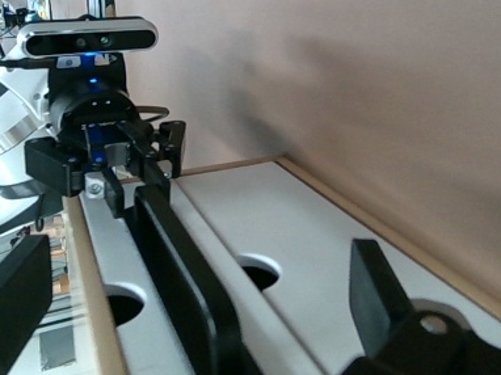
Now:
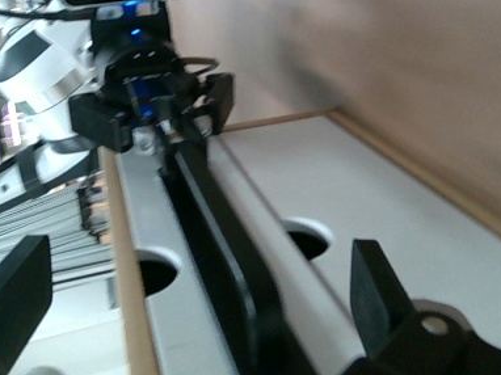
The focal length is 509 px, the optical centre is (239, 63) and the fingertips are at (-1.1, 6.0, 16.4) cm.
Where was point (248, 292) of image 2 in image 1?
[210, 315]
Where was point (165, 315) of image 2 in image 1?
[135, 341]
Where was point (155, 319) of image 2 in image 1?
[126, 345]
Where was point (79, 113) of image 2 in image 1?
[34, 158]
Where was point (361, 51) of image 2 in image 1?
[307, 104]
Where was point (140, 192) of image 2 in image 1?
[103, 232]
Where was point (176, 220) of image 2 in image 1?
[139, 258]
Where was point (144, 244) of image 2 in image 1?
[112, 280]
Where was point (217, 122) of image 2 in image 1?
[176, 166]
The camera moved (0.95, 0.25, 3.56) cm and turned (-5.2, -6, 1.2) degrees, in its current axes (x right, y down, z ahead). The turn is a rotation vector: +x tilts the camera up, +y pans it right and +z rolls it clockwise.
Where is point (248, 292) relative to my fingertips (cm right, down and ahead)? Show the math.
Same point in image 1: (210, 315)
Lens distortion: small
Without the rotation = (210, 315) rotated by (5.2, 6, -1.2) degrees = (268, 260)
Parallax in y = 260 - 292 = -32 px
Pixels from centre = 260 - 63 = 197 px
Depth = (focal length * move down - pixels from centre * move ahead) / parallax = (509 * 0.25 - 197 * 3.56) / (-32) = (127.25 - 701.32) / (-32) = -574.07 / (-32) = 17.9 cm
Right of the camera = (x - centre x) * depth / focal length = (248 - 239) * 17.9 / 509 = 0.3 cm
Down from the camera = (y - centre y) * depth / focal length = (292 - 63) * 17.9 / 509 = 8.1 cm
Offset = (right, down, depth) - fingertips = (0.3, 8.1, 17.9) - (-1.1, 6.0, 16.4) = (1.4, 2.1, 1.5) cm
Would closing now pinch that exact spot? no
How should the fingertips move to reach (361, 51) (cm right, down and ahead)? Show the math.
Same point in image 1: (307, 104)
Lens distortion: small
Without the rotation = (307, 104) rotated by (5.2, 6, -1.2) degrees = (362, 56)
Parallax in y = 56 - 51 = 5 px, too small to triangulate
Depth by eye ≈ 39.5 cm
Right of the camera = (x - centre x) * depth / focal length = (361 - 239) * 39.5 / 509 = 9.5 cm
Down from the camera = (y - centre y) * depth / focal length = (51 - 63) * 39.5 / 509 = -0.9 cm
Offset = (right, down, depth) - fingertips = (9.5, -0.9, 39.5) - (-1.1, 6.0, 16.4) = (10.6, -6.9, 23.1) cm
Would closing now pinch that exact spot? no
